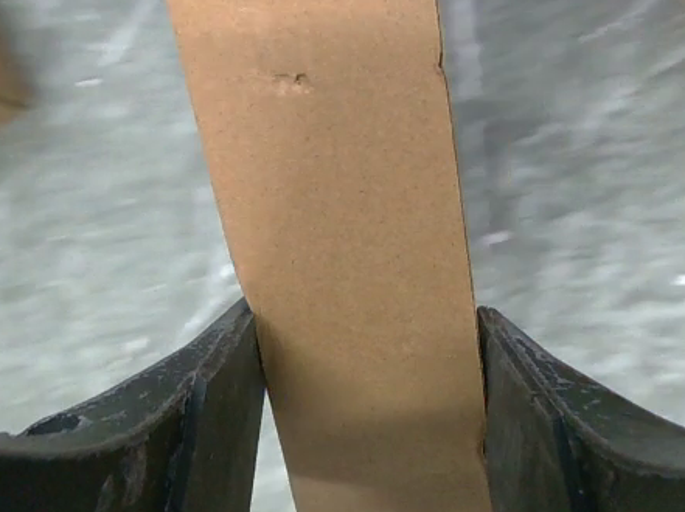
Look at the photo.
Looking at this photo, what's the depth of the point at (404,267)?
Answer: 12 cm
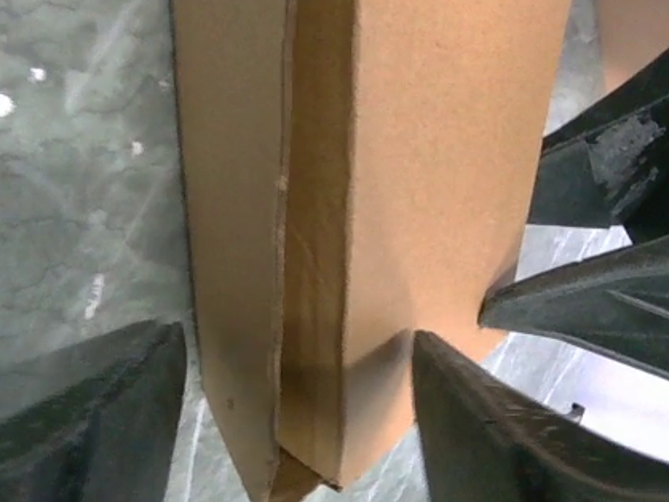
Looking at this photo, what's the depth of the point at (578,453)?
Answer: 8 cm
